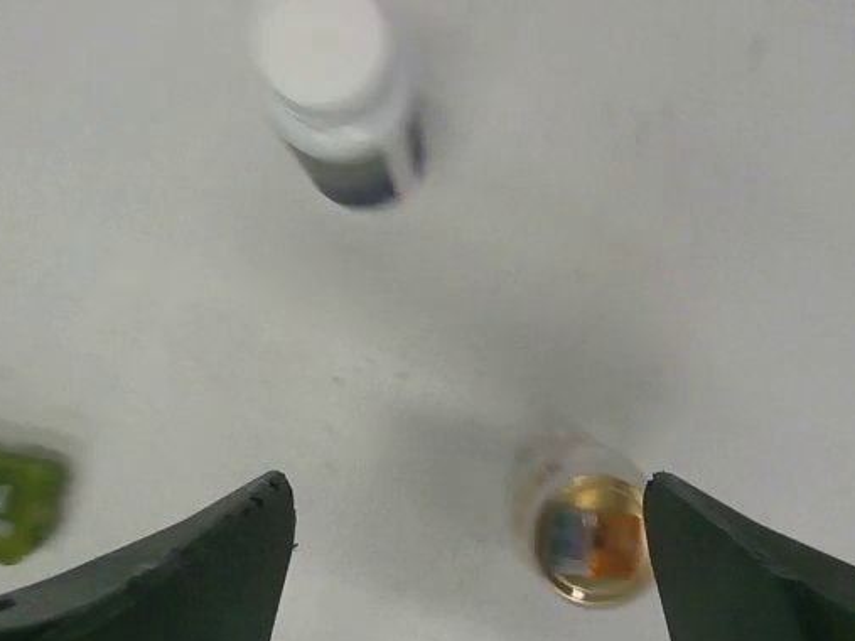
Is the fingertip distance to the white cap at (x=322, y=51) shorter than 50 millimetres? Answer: no
